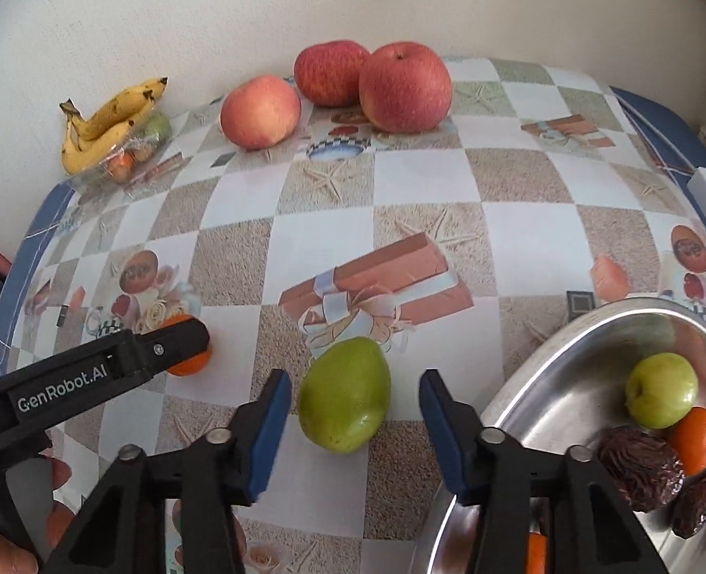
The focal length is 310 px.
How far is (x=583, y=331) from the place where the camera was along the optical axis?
0.10m

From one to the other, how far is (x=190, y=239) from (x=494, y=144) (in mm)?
238

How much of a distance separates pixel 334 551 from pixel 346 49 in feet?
1.15

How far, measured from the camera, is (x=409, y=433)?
130 mm

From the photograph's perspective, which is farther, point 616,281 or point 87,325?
point 87,325

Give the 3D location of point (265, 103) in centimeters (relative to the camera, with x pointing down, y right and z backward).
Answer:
(-14.5, -6.8, -20.9)

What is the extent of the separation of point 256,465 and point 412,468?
8.2 cm

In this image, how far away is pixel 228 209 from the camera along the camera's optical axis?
213 mm

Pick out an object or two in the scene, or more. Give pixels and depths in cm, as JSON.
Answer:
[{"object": "metal bowl", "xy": [557, 354], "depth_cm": 10.3}, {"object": "green pear", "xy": [344, 395], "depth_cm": 11.3}]

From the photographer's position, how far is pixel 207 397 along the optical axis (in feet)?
0.51

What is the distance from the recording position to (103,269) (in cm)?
22.8

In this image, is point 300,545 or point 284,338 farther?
point 284,338

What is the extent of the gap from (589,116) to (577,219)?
0.558ft

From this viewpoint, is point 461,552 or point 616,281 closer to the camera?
point 461,552

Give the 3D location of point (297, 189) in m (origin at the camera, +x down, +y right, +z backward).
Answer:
(-0.067, -0.038, -0.205)

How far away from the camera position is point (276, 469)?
0.13m

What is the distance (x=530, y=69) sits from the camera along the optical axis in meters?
0.24

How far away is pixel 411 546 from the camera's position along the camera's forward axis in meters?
0.10
